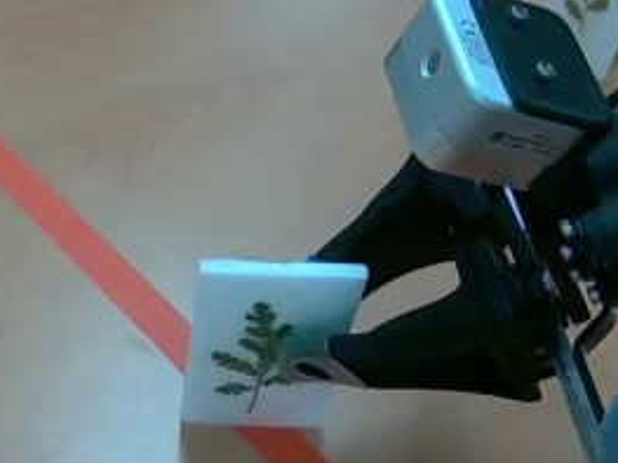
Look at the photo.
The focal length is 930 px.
Does the point at [485, 146] lie beyond 3.9 in of the camera?
Yes
Is it the point at [536, 130] or the point at [10, 264] that's closer to the camera? Tell me briefly.
Closer: the point at [536, 130]
I need to know which of the point at [78, 165] and the point at [113, 339] is farther from the camera. Tell me briefly.
The point at [78, 165].
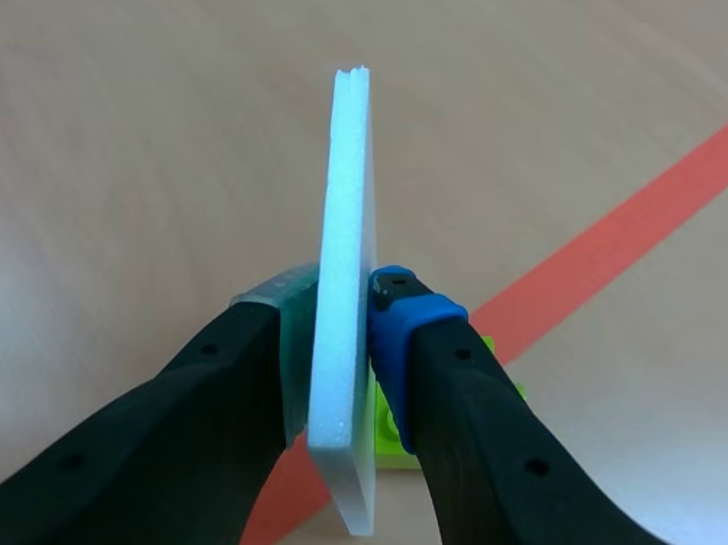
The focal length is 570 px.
Does the point at [190, 168] lie beyond 20 in of the camera?
No
Is it the point at [458, 163] or the point at [228, 439] that's closer to the camera? Tell me briefly.
Closer: the point at [228, 439]
I need to know which of the point at [445, 348] and the point at [123, 176] is farther from the camera. Tell me briefly.
The point at [123, 176].
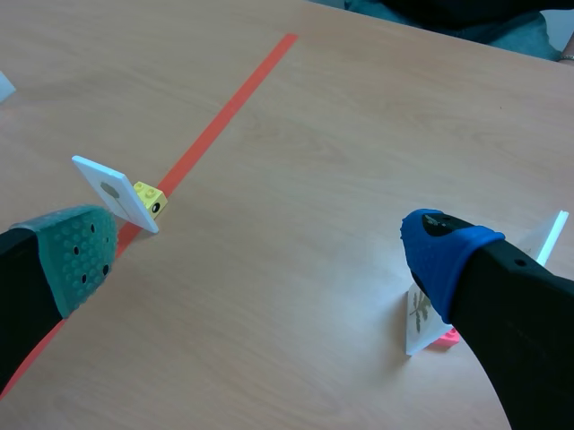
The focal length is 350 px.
Does the point at [348, 348] lie beyond 30 in of the camera?
No
Is it the point at [310, 247] or the point at [8, 162] that's closer to the camera? Tell me briefly.
Closer: the point at [310, 247]
I need to know which of the point at [107, 72] and the point at [493, 314] is farther from the camera. Tell me briefly.
The point at [107, 72].
